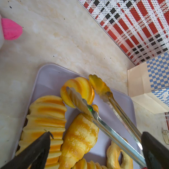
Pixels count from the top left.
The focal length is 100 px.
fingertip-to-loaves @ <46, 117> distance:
10.0 cm
